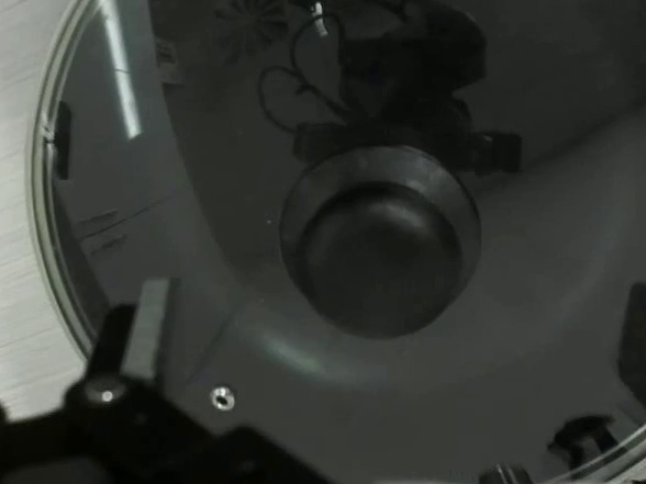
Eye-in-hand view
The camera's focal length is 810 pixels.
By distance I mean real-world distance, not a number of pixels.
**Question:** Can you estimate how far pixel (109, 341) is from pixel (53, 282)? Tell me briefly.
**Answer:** Looks like 7.4 inches.

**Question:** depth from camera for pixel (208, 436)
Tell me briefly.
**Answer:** Approximately 3.9 inches.

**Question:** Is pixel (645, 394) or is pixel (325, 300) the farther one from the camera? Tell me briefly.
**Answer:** Looks like pixel (325, 300).

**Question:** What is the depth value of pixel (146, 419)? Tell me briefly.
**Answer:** Its depth is about 4.3 inches.

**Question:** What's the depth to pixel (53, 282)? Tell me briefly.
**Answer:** Roughly 12.0 inches.

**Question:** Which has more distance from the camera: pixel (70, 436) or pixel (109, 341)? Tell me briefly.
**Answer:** The more distant is pixel (109, 341).

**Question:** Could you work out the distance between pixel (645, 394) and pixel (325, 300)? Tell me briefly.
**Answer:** Just about 3.8 inches.

